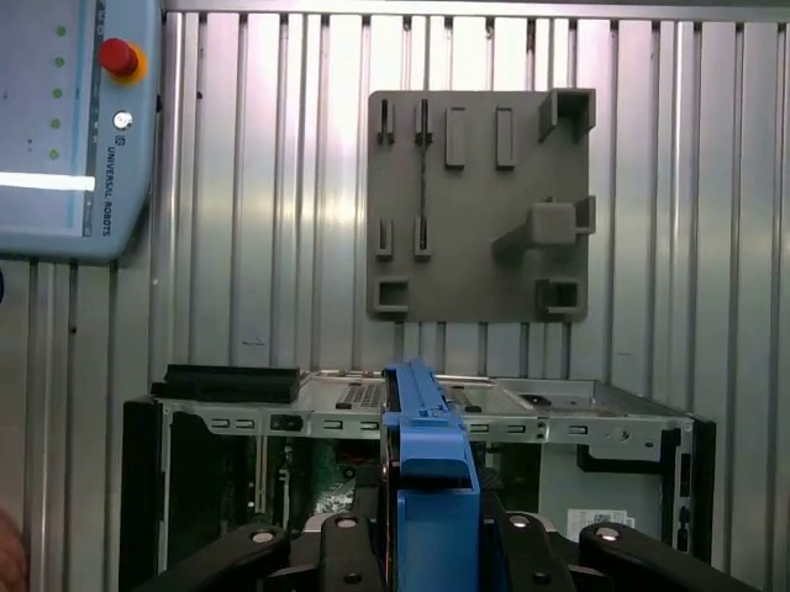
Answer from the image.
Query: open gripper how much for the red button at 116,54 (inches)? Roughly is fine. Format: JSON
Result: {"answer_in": 1}
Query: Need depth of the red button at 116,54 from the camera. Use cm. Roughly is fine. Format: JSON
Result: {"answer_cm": 41}
